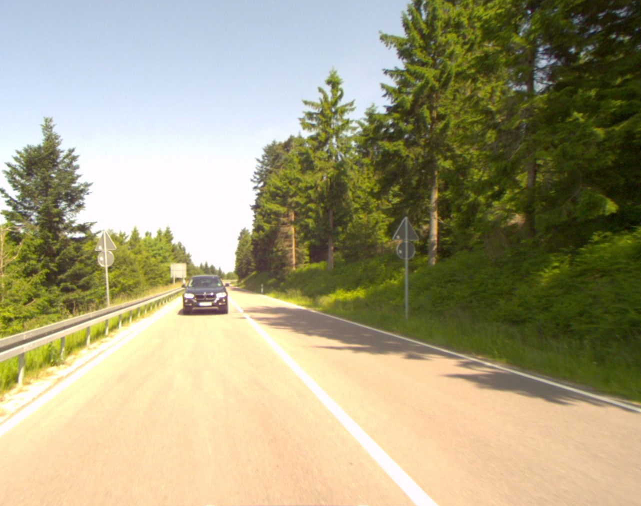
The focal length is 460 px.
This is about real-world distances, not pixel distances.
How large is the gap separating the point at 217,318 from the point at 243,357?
8.77 meters

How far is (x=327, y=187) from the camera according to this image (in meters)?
40.0

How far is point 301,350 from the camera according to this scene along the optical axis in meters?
10.3

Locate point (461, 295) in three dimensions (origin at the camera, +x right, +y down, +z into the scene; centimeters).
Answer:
(430, 146, 1643)

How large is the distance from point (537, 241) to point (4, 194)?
1155 inches

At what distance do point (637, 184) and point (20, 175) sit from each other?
30.6m

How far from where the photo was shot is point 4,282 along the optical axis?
17192 mm

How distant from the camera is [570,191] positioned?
16365mm

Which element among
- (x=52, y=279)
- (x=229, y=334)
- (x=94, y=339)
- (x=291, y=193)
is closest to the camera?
(x=94, y=339)

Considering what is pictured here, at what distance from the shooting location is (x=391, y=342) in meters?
12.2

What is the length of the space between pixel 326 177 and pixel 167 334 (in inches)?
1192

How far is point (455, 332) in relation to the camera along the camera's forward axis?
44.5ft

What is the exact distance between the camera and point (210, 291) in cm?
1839

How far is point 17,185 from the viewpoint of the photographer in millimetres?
26363

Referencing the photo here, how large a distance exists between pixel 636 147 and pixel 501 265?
14.5 ft

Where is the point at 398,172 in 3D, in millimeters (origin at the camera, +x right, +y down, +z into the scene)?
(3890, -4496, 27810)

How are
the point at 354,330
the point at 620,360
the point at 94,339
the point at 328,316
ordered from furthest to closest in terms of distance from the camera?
the point at 328,316, the point at 354,330, the point at 94,339, the point at 620,360

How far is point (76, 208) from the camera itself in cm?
2905

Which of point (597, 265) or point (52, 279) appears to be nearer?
point (597, 265)

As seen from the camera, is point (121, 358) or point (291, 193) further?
point (291, 193)

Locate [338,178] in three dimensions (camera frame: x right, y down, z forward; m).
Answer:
(0.92, -6.22, 40.18)

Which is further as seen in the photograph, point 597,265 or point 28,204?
point 28,204

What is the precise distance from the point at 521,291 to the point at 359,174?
126ft
